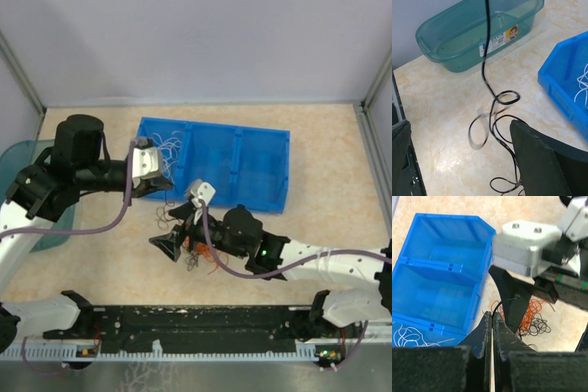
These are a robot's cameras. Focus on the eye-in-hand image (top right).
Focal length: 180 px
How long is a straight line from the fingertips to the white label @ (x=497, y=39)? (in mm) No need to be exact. roughly 376 millimetres
